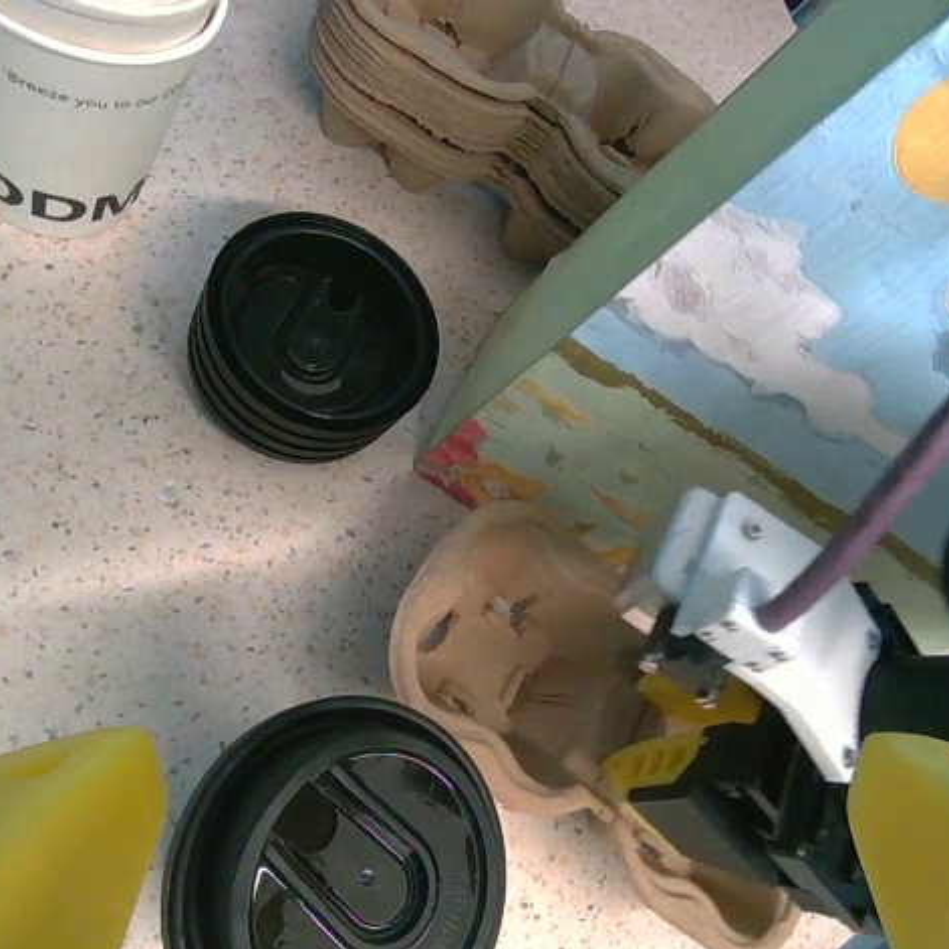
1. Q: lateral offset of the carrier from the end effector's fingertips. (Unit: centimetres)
0.4cm to the right.
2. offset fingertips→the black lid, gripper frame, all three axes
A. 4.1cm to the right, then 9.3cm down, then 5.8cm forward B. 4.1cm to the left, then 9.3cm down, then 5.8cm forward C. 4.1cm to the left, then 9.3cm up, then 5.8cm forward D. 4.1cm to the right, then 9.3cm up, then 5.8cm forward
B
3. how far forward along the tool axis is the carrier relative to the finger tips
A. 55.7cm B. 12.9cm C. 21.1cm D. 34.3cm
C
